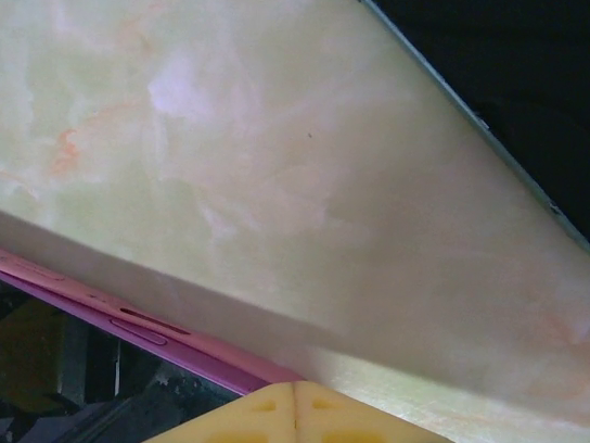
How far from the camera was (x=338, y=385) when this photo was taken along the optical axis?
108mm

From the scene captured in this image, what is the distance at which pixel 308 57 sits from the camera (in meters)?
0.100

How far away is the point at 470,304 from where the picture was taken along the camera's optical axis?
0.315ft

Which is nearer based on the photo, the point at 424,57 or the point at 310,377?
the point at 424,57

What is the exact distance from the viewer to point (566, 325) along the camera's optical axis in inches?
3.56

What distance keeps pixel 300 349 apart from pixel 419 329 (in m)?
0.031

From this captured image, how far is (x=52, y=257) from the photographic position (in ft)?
0.429

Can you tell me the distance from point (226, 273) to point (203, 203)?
0.020m

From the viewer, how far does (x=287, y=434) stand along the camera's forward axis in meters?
0.067

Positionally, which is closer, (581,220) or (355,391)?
(581,220)

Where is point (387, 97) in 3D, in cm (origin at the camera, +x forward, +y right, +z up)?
(9.6, 2.1, 2.8)

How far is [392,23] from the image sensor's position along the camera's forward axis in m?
0.086

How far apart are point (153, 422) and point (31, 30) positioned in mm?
117

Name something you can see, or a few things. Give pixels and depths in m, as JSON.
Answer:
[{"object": "dark phone", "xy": [523, 84], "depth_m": 0.081}]

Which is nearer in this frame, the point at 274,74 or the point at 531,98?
the point at 531,98

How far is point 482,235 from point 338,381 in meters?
0.050

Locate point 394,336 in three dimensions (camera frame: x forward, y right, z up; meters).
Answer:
(0.102, 0.024, -0.028)

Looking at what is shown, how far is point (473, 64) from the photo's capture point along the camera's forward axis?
3.26 inches
